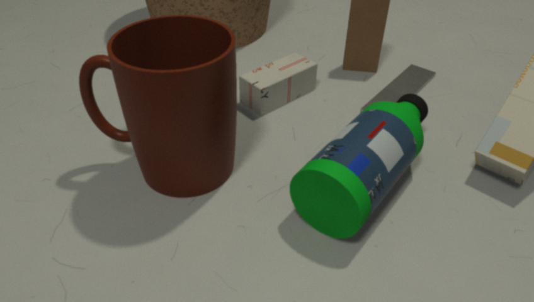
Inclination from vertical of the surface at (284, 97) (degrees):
0
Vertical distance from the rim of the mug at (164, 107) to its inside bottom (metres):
0.115
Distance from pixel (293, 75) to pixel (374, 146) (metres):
0.160
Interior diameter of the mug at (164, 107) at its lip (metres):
0.086
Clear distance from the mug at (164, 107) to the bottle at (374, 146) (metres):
0.061
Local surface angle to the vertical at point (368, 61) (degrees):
0
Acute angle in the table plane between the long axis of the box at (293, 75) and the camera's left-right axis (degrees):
41
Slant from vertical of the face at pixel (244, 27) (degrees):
7
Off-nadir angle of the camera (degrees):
50
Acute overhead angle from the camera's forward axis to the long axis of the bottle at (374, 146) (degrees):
37
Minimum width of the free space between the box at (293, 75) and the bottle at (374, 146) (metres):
0.095
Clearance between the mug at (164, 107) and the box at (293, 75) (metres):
0.057
